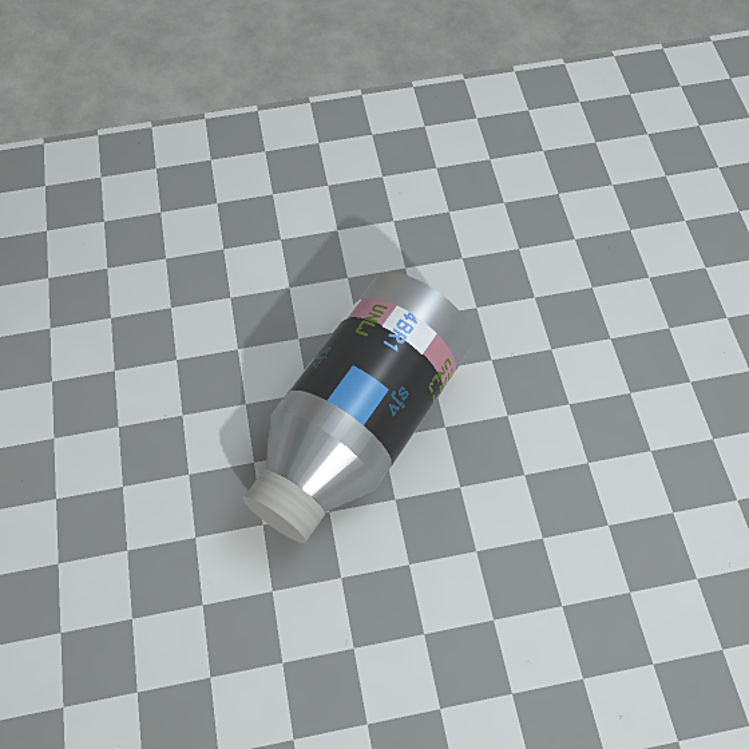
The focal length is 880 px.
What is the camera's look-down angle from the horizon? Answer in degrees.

64°

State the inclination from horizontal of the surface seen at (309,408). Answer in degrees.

18°

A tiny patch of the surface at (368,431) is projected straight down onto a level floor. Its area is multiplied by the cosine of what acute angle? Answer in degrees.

37°

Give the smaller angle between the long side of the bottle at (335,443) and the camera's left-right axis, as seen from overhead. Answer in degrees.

57°

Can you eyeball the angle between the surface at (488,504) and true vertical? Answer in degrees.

90°

